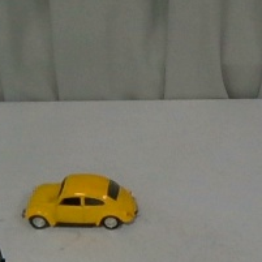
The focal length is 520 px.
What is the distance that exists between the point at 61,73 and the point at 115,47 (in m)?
0.069

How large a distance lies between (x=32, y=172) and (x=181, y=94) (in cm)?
19.6

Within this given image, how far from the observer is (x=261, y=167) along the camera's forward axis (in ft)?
1.929

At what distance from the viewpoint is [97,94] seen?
618 millimetres

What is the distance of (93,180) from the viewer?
18.70 inches

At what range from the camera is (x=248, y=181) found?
559mm

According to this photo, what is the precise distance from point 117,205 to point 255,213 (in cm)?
14.1

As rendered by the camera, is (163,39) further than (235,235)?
Yes

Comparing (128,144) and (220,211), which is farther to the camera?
(128,144)

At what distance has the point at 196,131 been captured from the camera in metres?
0.654

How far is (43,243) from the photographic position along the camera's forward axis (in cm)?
47.3

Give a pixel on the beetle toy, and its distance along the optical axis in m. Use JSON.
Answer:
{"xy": [81, 203], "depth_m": 0.460}

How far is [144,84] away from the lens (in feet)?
2.027

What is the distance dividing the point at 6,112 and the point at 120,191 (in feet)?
0.924

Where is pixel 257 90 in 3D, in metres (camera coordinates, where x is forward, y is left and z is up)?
(0.638, -0.157, 0.050)

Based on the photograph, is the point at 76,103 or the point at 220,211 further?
the point at 76,103

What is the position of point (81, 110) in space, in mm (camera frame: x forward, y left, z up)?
(688, 65, 28)

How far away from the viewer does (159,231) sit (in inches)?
19.00
